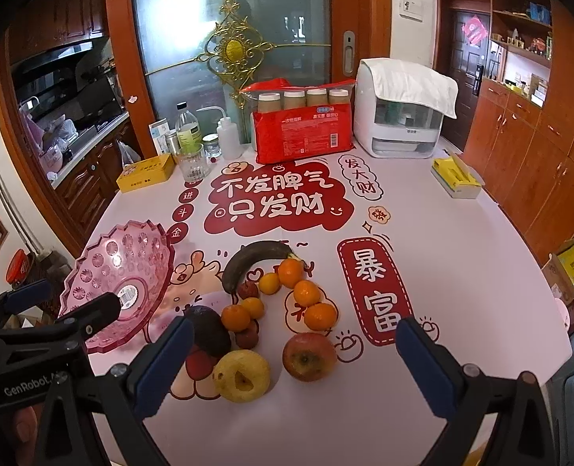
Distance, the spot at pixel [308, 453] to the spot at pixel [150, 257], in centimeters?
approx. 42.1 cm
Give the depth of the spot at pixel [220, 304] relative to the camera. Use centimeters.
approx. 36.7 cm
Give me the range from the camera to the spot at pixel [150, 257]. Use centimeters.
approx. 41.1 cm
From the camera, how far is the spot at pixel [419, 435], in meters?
approx. 0.196 m
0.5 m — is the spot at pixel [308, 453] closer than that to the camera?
yep
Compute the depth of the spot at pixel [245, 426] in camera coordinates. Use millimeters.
approx. 233 mm
